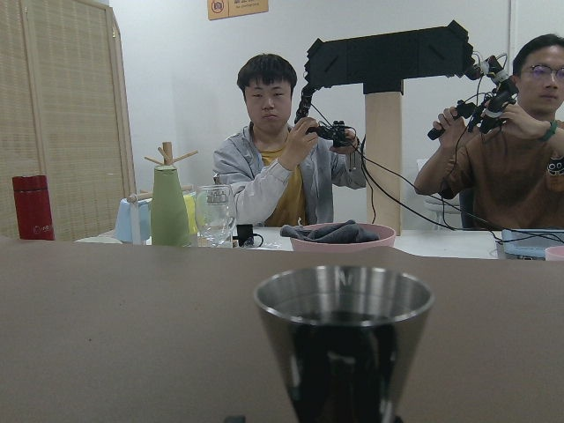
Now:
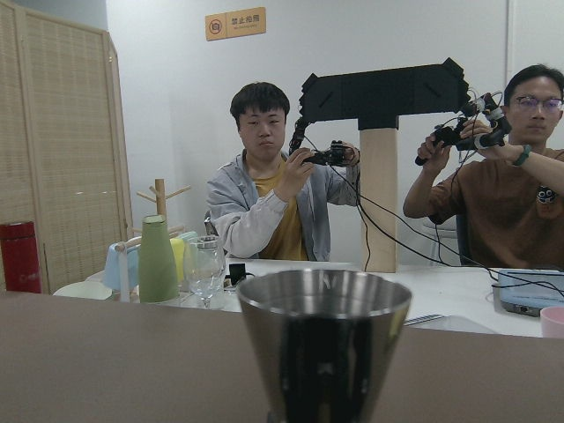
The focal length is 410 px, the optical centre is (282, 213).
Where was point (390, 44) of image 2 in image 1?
[393, 22]
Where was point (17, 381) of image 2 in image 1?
[41, 296]
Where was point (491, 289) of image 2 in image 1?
[495, 246]
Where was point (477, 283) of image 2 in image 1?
[481, 242]
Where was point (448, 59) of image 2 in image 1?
[453, 22]
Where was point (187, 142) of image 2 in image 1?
[190, 122]
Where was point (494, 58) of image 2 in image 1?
[497, 35]
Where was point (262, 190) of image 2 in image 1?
[268, 162]
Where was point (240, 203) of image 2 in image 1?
[245, 173]
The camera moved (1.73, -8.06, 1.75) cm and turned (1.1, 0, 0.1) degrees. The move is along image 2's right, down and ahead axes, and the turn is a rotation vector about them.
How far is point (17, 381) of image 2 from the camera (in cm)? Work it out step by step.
Same point in image 1: (41, 296)
Lens distortion: small
Without the rotation = (41, 296) rotated by (-1.1, 0, -0.1) degrees = (40, 305)
Disparity in y = 305 - 381 = -76 px
Pixels from centre = 305 - 213 = 92 px
Depth = (focal length * move down - pixels from centre * move ahead) / disparity = (410 * (-8.06) - 92 * 1.75) / (-76) = (-3304.6 - 161) / (-76) = -3465.6 / (-76) = 45.6 cm
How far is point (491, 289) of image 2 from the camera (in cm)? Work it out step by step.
Same point in image 1: (495, 246)
Lens distortion: small
Without the rotation = (495, 246) rotated by (-1.1, 0, -0.1) degrees = (495, 254)
Disparity in y = 254 - 289 = -35 px
Pixels from centre = 254 - 213 = 41 px
Depth = (focal length * move down - pixels from centre * move ahead) / disparity = (410 * (-8.06) - 41 * 1.75) / (-35) = (-3304.6 - 71.75) / (-35) = -3376.35 / (-35) = 96.5 cm
